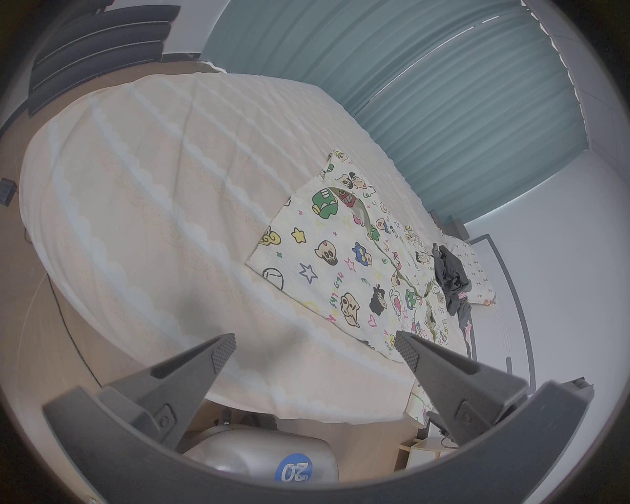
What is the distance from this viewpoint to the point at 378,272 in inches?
12.26

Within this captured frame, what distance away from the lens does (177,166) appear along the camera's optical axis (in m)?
0.142

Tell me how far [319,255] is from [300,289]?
0.060m

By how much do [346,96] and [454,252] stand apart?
1.564 metres

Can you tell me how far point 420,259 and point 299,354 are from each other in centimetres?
52.4

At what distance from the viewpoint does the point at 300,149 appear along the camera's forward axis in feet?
1.066

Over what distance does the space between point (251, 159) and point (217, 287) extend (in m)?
0.189

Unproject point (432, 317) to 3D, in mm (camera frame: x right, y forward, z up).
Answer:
(317, 379, -176)

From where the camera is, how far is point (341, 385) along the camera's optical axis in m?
0.170

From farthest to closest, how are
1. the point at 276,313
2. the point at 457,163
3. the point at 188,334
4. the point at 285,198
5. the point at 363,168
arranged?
the point at 457,163
the point at 363,168
the point at 285,198
the point at 276,313
the point at 188,334

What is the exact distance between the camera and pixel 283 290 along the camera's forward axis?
0.171 meters

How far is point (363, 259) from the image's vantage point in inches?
11.73

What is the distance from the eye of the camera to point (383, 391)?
0.671 feet

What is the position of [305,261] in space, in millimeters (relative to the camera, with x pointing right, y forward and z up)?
(-10, 206, -12)

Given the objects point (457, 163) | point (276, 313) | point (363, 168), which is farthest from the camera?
point (457, 163)

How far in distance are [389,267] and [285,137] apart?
351 mm

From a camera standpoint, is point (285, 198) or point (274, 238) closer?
point (274, 238)

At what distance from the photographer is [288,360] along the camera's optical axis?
146 millimetres

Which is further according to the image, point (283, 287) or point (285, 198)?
point (285, 198)

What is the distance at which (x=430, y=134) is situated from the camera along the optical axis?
1084mm

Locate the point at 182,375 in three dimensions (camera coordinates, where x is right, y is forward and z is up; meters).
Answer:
(-0.051, 0.046, -0.048)

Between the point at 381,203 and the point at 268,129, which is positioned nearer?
the point at 268,129

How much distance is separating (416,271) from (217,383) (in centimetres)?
53.3
